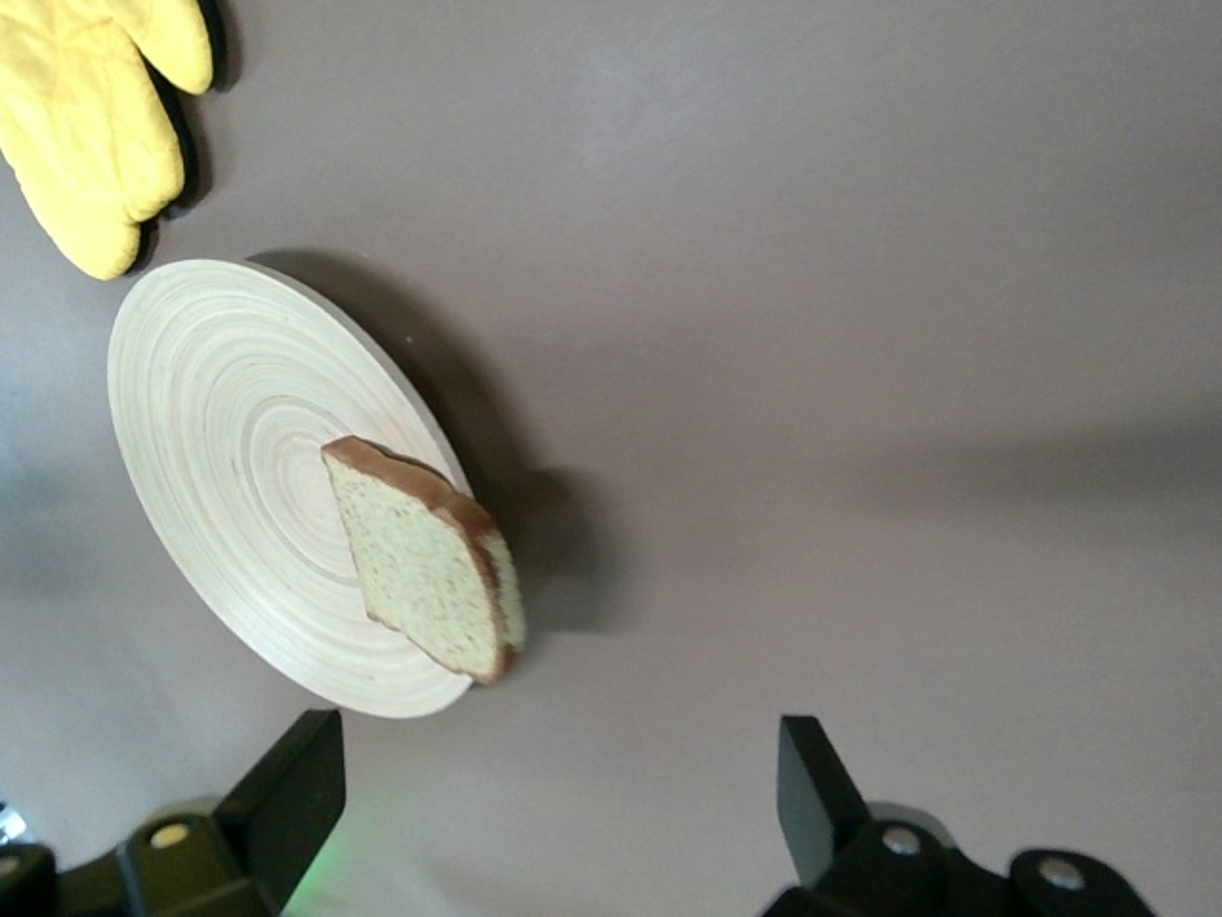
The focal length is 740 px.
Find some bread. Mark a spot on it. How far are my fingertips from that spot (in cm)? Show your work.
Where the fingertips would meet: pixel (567, 730), depth ≈ 16.4 cm
Bread: pixel (430, 564), depth ≈ 35.9 cm
Forward = object depth − fingertip depth = 35.9 − 16.4 = 19.5 cm
Right of the fingertips ≈ -7.9 cm
Down from the fingertips ≈ -1.0 cm
Distance = √(forward² + right² + down²) = √(19.5² + (-7.9)² + (-1.0)²) = 21.1 cm
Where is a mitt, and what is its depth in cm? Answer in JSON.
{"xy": [86, 113], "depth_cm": 40.0}
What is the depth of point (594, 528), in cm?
38.1
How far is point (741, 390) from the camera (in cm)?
31.2
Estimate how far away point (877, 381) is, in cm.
28.4
